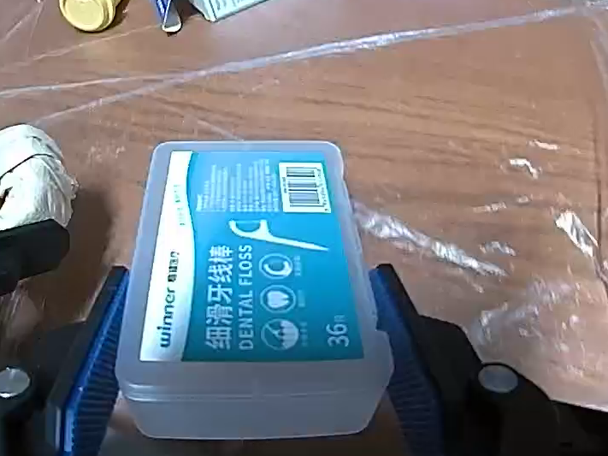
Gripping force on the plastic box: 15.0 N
**How far does the camera sit from the wad at (13,179)? Use a full sentence.**
The wad at (13,179) has a depth from the camera of 0.162 metres.

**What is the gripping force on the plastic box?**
The gripping force on the plastic box is 15.0 N.

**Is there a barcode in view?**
Yes, there is.

**Find the depth of the floss box at (255,262). Use a full sentence.**
Seen from the camera, the floss box at (255,262) lies at a depth of 0.113 metres.

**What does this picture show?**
A gripper is around a clear plastic box with a blue-green dental floss label, above a brown wood-grain surface with a few other items around it.

**Would you mind estimating how wide the floss box at (255,262) is? Use a full sentence.**
For the floss box at (255,262), the width is 0.051 metres.

